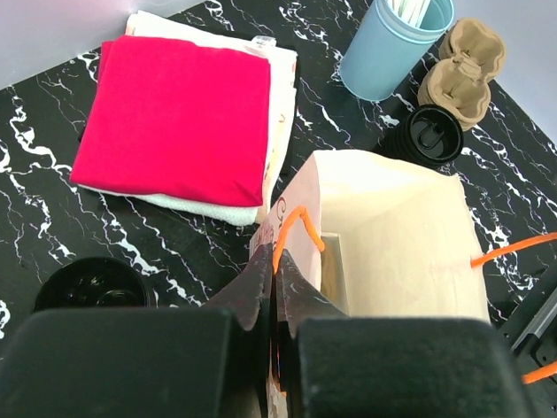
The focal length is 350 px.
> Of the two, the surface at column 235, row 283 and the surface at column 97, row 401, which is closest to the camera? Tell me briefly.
The surface at column 97, row 401 is in front.
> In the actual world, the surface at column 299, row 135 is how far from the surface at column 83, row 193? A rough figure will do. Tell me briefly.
Straight line: 32 cm.
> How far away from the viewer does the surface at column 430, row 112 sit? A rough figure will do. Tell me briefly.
Its depth is about 50 cm.
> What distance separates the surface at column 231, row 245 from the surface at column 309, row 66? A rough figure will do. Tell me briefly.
roughly 33 cm
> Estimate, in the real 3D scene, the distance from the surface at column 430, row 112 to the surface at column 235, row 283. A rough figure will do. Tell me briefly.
It's about 49 cm.
